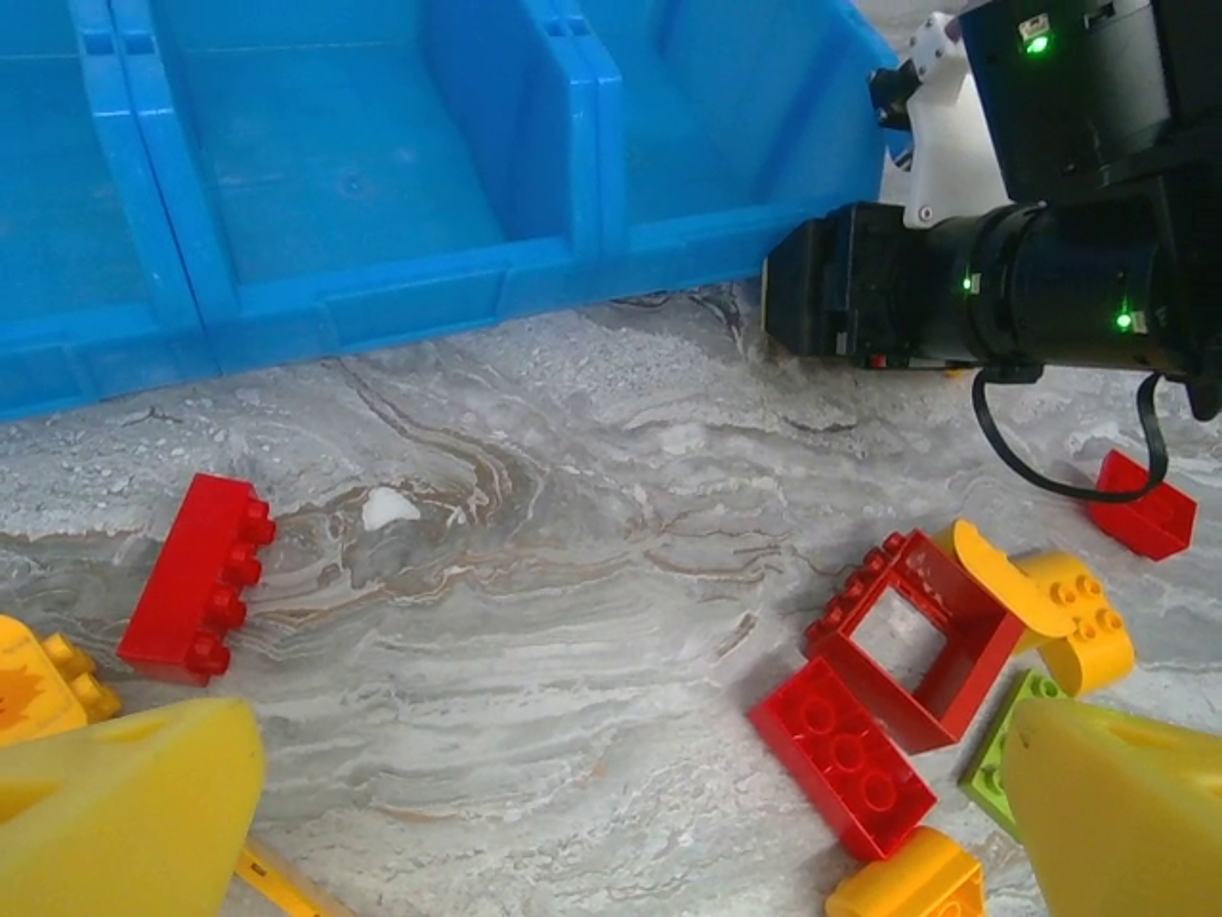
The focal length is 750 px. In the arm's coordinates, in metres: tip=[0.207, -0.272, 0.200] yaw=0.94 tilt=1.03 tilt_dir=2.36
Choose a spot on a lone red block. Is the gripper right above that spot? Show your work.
Lone red block: pixel (191, 577)
Going straight down, the gripper lands at: (491, 856)
Error right in the picture: about -0.104 m
Error up in the picture: about 0.074 m
Picture right, in the arm's axes = (cos(yaw), sin(yaw)) = (cos(0.94), sin(0.94)) = (0.590, 0.808)
Picture up, in the arm's axes = (-sin(yaw), cos(yaw)) = (-0.808, 0.590)
Move = error right * picture right + error up * picture up = -0.104 * (0.590, 0.808) + 0.074 * (-0.808, 0.590) = (-0.121, -0.040) m
Target = tip + move = (0.207, -0.272) + (-0.121, -0.040) = (0.086, -0.312) m
Length of the move = sqrt((-0.121)^2 + (-0.040)^2) = 0.127 m
Lined up (within 0.02 m)? 0.127 >= 0.02, so no
